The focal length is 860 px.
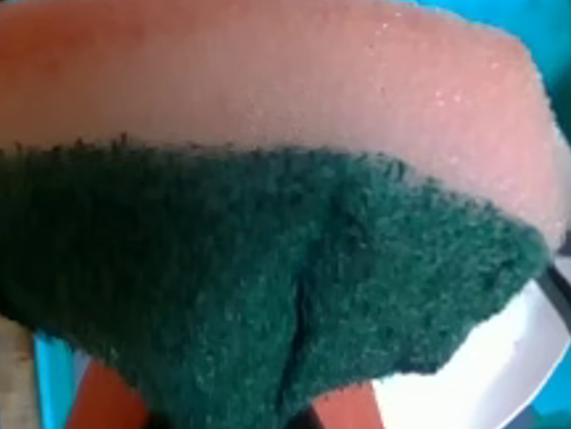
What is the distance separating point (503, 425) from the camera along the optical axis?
415 mm

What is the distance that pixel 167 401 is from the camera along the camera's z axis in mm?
75

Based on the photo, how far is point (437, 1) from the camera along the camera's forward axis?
35.5cm

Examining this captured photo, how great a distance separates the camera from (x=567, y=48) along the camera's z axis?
37.5 cm

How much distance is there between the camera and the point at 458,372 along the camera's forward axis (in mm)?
402

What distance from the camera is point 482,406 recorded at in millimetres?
410

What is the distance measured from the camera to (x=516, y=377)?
408 mm
